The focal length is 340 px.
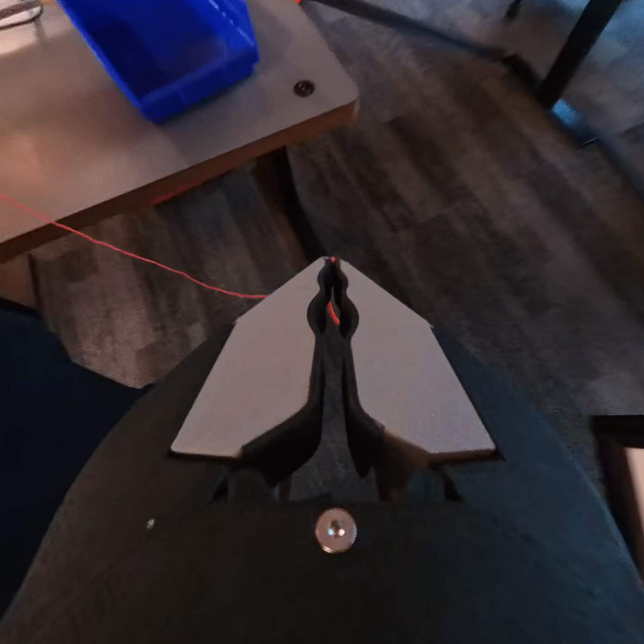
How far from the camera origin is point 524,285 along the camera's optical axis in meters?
1.184

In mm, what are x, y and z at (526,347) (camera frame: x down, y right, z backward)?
(79, 686, -1130)

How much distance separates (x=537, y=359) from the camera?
3.665 feet

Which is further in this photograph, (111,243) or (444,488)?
(111,243)

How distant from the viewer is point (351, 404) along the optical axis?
0.076m

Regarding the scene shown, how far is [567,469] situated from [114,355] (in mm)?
1416

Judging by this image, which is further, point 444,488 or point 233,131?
point 233,131

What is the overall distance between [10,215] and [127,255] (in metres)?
0.911

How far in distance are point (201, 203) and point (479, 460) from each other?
1510 mm

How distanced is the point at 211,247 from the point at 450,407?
4.497ft

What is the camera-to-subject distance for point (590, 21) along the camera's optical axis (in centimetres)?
106.1

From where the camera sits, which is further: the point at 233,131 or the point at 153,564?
the point at 233,131

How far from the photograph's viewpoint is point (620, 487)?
0.284 m

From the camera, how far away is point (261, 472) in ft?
0.229

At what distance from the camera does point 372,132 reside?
141.2cm

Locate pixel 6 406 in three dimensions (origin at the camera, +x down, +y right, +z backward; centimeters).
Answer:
(6.7, -25.8, -29.6)

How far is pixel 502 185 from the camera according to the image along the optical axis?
1.295 metres

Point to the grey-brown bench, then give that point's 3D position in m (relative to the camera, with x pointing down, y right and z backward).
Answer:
(191, 134), at (-0.295, -0.203, -0.518)
